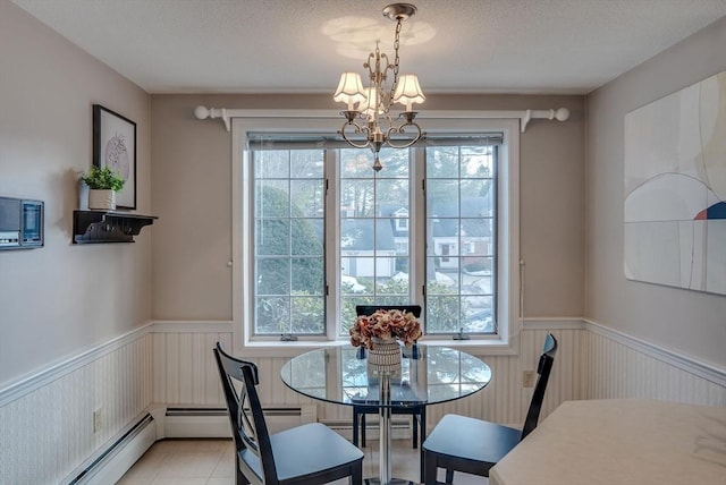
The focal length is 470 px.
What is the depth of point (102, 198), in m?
2.37
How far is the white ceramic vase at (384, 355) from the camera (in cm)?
232.2
